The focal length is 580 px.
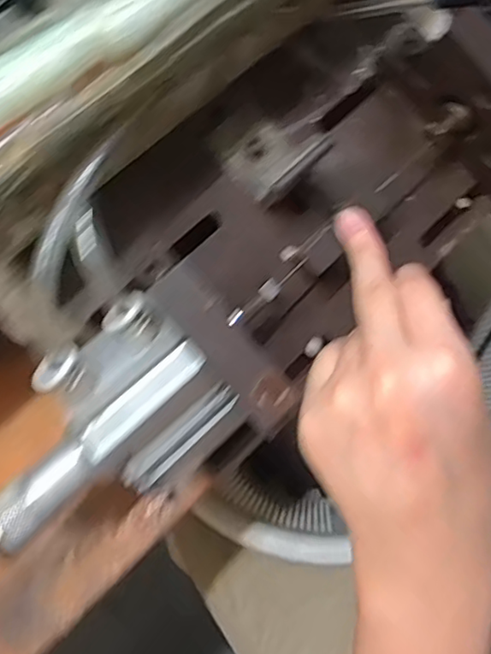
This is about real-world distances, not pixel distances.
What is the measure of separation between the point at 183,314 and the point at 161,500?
13.1cm

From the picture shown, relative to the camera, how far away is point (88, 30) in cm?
19.9

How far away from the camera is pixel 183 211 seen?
0.290 meters

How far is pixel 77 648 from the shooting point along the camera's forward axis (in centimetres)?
96.3

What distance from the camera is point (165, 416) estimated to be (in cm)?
23.8

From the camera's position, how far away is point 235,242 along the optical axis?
0.296m

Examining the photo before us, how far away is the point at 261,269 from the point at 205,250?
30 mm

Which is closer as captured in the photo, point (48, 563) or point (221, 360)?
point (221, 360)

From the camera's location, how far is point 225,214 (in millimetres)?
294

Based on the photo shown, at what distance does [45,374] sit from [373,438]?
12.0 cm

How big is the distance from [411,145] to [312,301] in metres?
0.102

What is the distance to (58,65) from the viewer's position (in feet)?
0.654

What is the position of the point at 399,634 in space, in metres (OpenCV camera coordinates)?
(0.054, 0.104, 0.219)

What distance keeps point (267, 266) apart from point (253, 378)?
8.5 centimetres

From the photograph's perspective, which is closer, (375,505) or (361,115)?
(375,505)

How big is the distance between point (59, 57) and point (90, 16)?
19mm

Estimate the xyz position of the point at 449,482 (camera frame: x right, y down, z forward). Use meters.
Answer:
(0.071, 0.052, 0.207)

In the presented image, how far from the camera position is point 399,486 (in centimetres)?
20.8

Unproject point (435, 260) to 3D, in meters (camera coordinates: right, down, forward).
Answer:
(0.104, -0.037, 0.306)

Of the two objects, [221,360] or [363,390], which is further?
[221,360]

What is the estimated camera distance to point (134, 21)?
20.3cm
